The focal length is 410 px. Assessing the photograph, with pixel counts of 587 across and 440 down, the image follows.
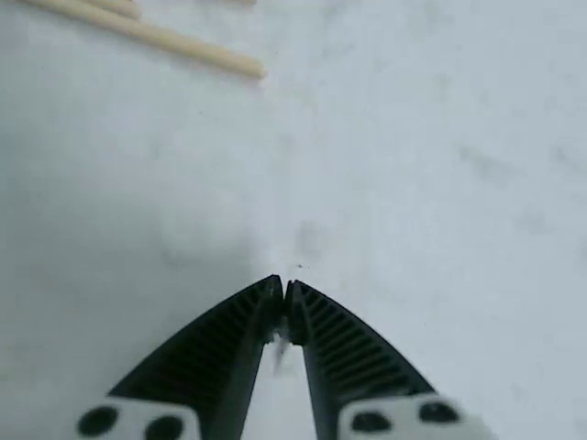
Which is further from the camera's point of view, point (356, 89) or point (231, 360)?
point (356, 89)

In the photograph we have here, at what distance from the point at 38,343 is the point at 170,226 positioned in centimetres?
6.1

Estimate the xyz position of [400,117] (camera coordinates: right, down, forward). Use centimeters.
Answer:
(4.3, -4.5, 18.1)

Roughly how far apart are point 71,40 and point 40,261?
0.271 feet

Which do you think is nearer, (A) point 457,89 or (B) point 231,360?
(B) point 231,360

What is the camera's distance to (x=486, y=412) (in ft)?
0.615

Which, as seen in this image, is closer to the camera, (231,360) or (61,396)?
(231,360)

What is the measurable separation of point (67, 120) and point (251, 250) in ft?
0.275

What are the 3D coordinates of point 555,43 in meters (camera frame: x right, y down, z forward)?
(0.127, -0.089, 0.207)

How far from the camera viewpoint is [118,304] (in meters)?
0.155

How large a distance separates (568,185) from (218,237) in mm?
171

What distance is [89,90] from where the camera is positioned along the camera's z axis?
0.511 ft

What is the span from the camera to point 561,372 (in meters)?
0.197

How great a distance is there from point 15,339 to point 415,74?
189mm

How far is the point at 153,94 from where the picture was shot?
0.160 m

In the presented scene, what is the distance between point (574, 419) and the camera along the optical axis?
0.656ft

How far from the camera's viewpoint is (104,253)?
154 millimetres

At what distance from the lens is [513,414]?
7.51 inches

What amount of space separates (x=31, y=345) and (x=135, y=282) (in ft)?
0.134

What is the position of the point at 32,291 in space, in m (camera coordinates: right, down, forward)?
(-0.097, 0.026, 0.148)

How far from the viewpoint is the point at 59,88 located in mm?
153
